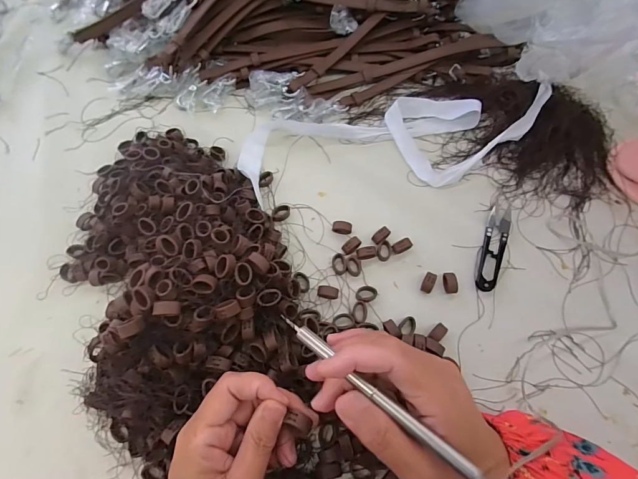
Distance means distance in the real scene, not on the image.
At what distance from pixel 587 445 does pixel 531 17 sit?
39.4 cm

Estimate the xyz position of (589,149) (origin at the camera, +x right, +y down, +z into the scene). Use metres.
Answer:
(0.308, -0.103, 0.395)

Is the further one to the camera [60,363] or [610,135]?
[610,135]

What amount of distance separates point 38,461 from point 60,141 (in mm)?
350

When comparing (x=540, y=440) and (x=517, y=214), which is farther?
(x=517, y=214)

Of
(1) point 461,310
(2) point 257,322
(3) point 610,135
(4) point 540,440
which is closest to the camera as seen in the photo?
(4) point 540,440

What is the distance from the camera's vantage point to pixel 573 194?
0.382 metres

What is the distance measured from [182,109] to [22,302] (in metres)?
0.279

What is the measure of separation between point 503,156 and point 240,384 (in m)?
0.376

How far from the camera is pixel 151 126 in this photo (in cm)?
43.3

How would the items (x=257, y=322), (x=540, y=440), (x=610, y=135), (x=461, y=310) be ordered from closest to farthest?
(x=540, y=440) < (x=257, y=322) < (x=461, y=310) < (x=610, y=135)

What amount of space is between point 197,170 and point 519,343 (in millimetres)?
371

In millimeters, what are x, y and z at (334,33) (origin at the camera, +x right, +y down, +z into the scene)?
(21, -279, 461)

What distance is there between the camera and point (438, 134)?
42.3 cm

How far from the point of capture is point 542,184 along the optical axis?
1.285 feet

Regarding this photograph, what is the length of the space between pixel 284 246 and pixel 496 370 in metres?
0.233

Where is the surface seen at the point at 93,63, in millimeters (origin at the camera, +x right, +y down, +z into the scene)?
(-321, -251, 480)

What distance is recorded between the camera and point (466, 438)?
0.643ft

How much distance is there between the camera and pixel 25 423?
312 millimetres

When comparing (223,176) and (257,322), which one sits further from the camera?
(223,176)

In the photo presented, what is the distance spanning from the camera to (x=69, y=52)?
481 mm

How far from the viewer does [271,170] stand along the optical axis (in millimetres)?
409

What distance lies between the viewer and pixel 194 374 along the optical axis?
11.62 inches
